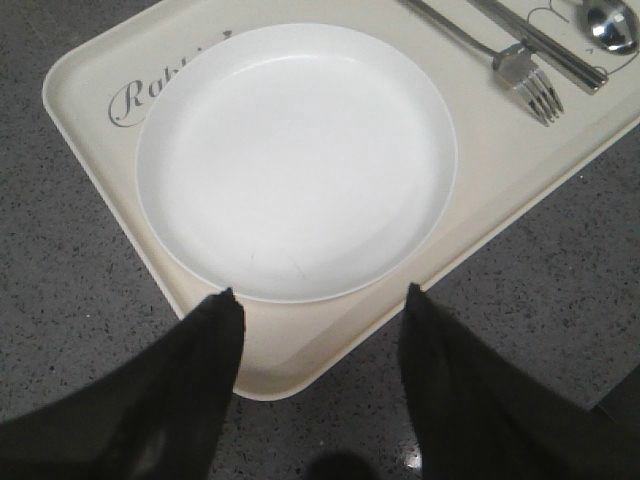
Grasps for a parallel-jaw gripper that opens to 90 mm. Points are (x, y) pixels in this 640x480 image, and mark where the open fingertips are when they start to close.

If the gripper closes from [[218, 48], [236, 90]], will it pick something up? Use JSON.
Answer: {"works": true}

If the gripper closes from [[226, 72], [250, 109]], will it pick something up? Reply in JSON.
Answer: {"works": false, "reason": "too_narrow"}

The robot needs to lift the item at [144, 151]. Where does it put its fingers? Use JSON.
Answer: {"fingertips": [[316, 326], [318, 264]]}

